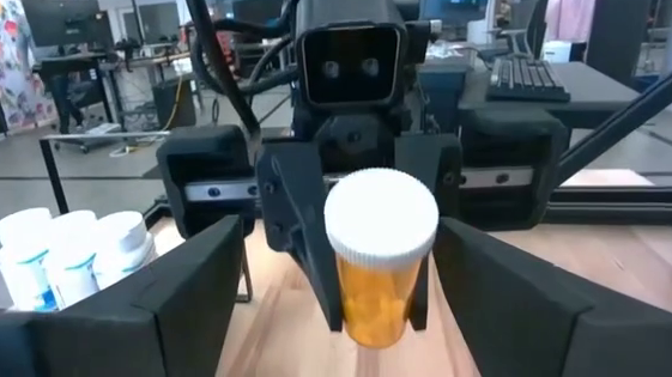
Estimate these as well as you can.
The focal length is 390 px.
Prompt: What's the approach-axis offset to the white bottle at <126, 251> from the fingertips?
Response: 162 mm

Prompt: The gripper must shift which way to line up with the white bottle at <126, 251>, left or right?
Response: left

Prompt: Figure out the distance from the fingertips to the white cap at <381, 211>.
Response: 20 mm

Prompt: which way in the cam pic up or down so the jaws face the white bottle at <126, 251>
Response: down

